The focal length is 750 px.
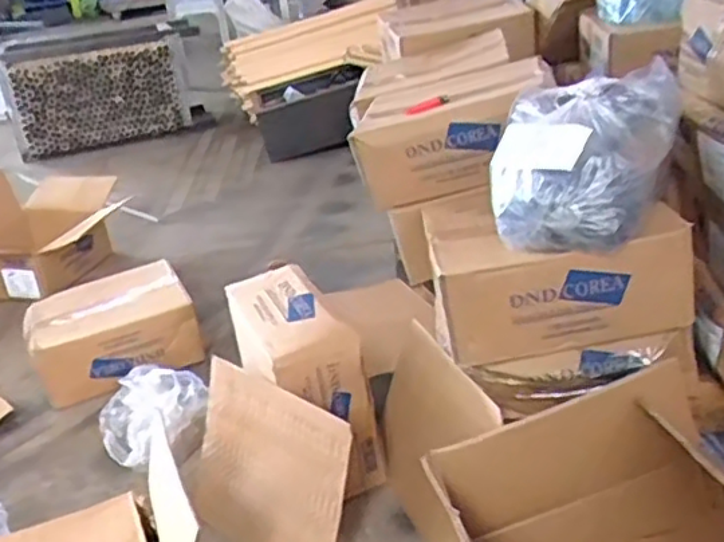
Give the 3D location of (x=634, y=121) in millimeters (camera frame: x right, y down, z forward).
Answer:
(345, -189, 954)

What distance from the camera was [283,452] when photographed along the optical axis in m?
1.085

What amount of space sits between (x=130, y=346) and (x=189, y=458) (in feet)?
1.225

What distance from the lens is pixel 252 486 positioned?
1135mm

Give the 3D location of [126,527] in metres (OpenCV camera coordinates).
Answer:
(-0.319, 0.348, 1.022)

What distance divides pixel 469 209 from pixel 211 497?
24.35 inches

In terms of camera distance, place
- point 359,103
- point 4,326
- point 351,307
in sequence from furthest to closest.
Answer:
point 4,326 → point 359,103 → point 351,307

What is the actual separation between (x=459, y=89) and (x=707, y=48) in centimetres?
54.7

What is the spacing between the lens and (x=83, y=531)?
103.3 cm

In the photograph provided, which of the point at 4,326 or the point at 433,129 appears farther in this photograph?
the point at 4,326

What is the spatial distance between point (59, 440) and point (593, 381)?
104.4cm

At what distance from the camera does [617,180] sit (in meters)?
0.920

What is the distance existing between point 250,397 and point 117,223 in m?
1.693

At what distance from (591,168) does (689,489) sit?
403 millimetres

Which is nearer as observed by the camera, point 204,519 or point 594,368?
point 594,368

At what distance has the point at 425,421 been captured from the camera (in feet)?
4.039

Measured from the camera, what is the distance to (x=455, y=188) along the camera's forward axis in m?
1.268

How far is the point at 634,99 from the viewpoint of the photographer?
97.7 cm

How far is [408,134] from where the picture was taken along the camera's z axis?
1.238 metres

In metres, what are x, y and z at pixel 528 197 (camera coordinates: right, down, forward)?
(0.212, -0.093, 0.958)

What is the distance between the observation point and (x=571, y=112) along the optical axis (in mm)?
1015

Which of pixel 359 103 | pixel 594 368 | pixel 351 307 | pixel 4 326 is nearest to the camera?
pixel 594 368
